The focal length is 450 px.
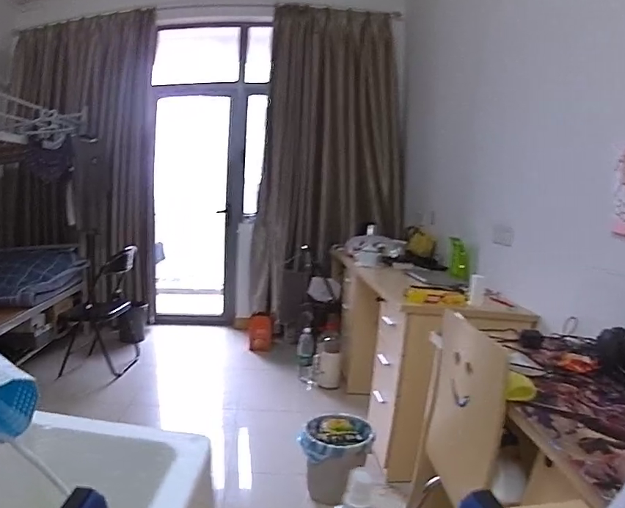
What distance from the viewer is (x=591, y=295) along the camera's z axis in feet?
4.174

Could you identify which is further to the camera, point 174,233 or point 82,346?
point 174,233

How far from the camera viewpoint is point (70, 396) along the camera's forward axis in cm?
211.8

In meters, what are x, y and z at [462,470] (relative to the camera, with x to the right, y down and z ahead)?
(0.340, 0.457, 0.865)

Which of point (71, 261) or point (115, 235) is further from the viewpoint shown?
point (115, 235)

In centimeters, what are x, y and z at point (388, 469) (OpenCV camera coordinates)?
(31.3, 83.3, 161.1)

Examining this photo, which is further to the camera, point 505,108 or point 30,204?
point 30,204

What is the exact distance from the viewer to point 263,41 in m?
3.538

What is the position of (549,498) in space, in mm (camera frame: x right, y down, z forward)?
(407, 375, 588)

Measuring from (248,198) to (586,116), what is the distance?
273.9cm

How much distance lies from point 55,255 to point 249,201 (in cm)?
159.2

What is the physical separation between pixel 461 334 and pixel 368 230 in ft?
7.721

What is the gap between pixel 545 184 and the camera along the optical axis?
5.257 ft

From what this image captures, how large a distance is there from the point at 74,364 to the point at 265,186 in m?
1.924

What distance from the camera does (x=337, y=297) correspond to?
9.581 ft

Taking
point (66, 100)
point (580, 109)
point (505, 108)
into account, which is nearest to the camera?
point (580, 109)

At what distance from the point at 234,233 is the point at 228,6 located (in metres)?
1.989

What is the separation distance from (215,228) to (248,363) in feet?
4.252

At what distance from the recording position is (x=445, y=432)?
3.252 feet

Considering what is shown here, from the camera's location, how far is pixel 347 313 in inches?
102.63

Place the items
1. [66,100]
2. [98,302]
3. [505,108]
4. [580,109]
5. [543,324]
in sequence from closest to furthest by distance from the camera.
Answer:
[580,109] → [543,324] → [505,108] → [98,302] → [66,100]

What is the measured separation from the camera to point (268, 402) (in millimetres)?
2320

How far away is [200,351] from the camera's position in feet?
9.878
